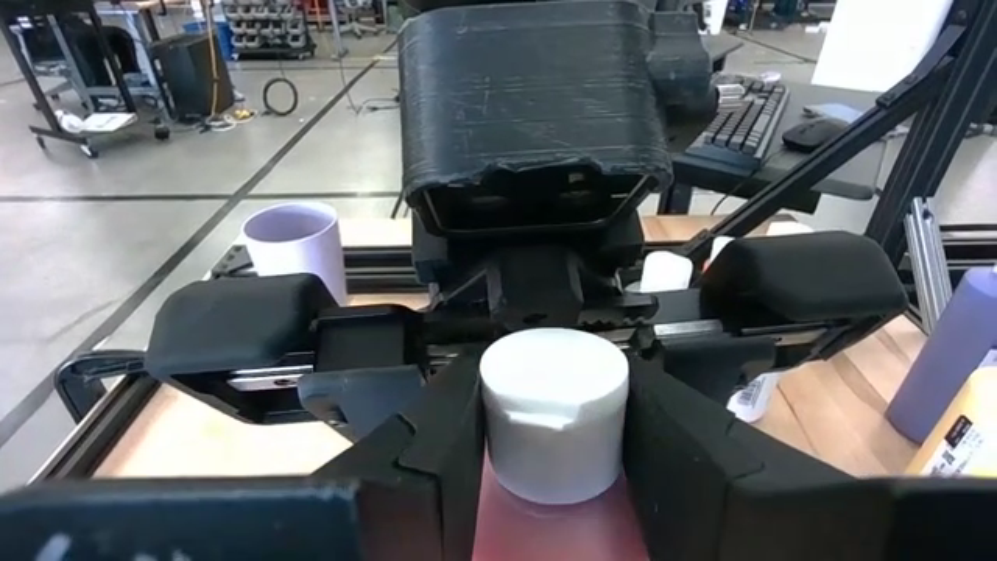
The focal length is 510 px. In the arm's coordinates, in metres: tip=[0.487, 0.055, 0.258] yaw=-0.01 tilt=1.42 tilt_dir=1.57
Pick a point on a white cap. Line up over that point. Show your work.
White cap: pixel (555, 371)
Going straight down, the gripper lands at: (549, 373)
Error right in the image ≈ 0.000 m
Error up in the image ≈ -0.016 m
Image right, in the arm's axes = (cos(yaw), sin(yaw)) = (cos(-0.01), sin(-0.01)) = (1.000, -0.010)
Image up, in the arm's axes = (-sin(yaw), cos(yaw)) = (0.010, 1.000)
Move = error right × image right + error up × image up = 0.000 × (1.000, -0.010) + (-0.016) × (0.010, 1.000) = (0.000, -0.016) m
New position = tip + move = (0.487, 0.055) + (0.000, -0.016) = (0.487, 0.039) m
Length of the move = √(0.000² + (-0.016)²) = 0.016 m
Already lined up (within 0.02 m)? 0.016 < 0.02, so yes
